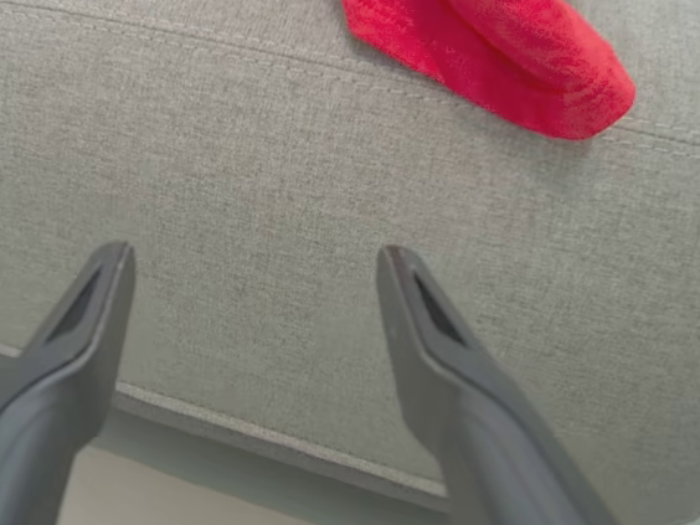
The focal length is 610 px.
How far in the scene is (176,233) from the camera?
25.7cm

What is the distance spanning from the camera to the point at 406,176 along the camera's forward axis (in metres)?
0.239

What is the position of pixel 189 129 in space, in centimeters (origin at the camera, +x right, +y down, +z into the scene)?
(-6.4, -5.4, 23.7)

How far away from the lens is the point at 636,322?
0.847 feet

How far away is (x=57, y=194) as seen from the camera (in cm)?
25.5

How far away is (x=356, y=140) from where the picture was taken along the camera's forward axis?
236 mm

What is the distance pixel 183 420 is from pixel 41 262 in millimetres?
145

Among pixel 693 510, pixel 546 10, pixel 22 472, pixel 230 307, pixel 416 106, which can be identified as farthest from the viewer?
pixel 693 510

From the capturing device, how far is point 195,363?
31.1 centimetres

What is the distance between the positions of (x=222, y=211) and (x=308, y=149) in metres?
0.045

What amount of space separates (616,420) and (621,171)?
0.111 m

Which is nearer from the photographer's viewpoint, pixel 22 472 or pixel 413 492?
pixel 22 472

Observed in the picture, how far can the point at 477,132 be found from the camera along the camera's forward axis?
0.237 meters

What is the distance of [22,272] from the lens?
291mm

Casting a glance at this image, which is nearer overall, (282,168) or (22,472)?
(22,472)

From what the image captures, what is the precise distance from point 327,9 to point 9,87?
0.457 ft

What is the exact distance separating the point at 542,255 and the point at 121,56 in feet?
0.604

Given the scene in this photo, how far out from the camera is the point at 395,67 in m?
0.236

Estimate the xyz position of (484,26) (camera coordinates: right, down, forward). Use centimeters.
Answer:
(4.5, -7.9, 21.1)

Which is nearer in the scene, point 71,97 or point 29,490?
point 29,490

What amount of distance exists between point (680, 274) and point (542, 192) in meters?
0.060

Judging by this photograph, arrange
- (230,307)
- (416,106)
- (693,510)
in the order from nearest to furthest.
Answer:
1. (416,106)
2. (230,307)
3. (693,510)

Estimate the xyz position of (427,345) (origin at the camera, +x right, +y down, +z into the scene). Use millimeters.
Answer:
(10, 11, 89)
